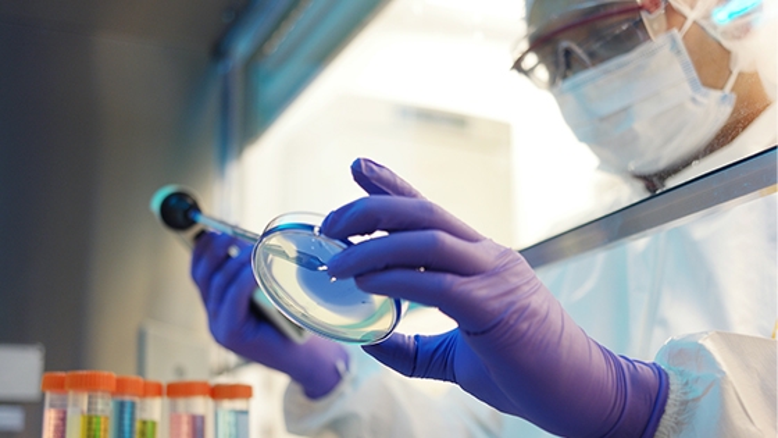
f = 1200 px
the pipette at (192, 217) to the latex glove at (250, 324) dist (m): 0.113
closest between the face mask at (643, 107) and the pipette at (192, 217): face mask
required jaw opening for the pipette at (192, 217) (m): 0.030
